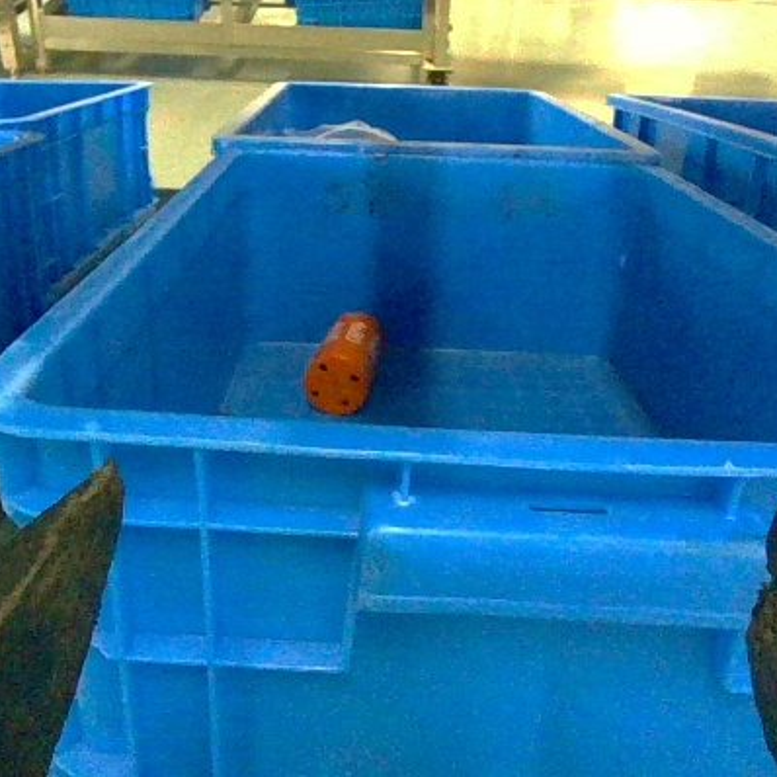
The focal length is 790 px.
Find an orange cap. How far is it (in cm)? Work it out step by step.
Pixel: (344, 364)
Opposite edges: (315, 353), (376, 373)
Span in the image = √((376 − 315)² + (373 − 353)²) = 64 px
Actual span ≈ 4.3 cm
Distance from the camera = focal length × actual span ÷ span in the image = 790 × 4.3 ÷ 64 = 53.1 cm
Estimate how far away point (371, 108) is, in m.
0.957
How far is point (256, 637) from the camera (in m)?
0.219
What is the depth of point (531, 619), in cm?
21.1
